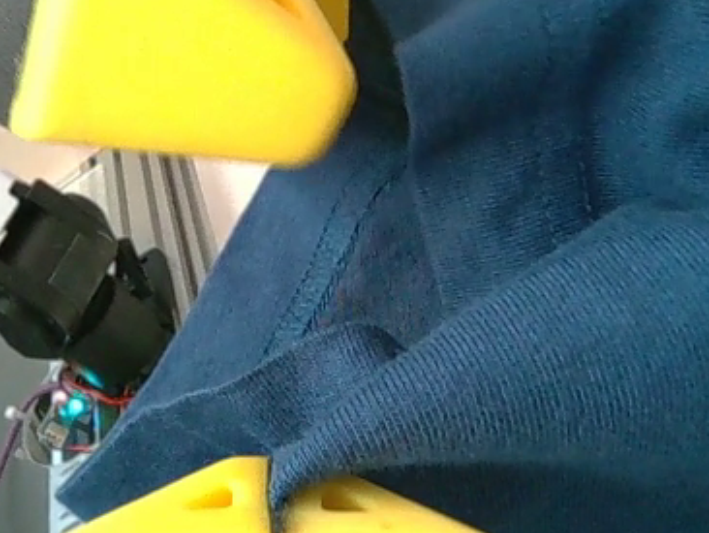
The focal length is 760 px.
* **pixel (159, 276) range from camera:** 22 in
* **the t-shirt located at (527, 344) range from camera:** 3 in
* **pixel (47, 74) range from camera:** 3 in
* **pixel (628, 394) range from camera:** 3 in
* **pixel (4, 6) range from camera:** 3 in
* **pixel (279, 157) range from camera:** 4 in
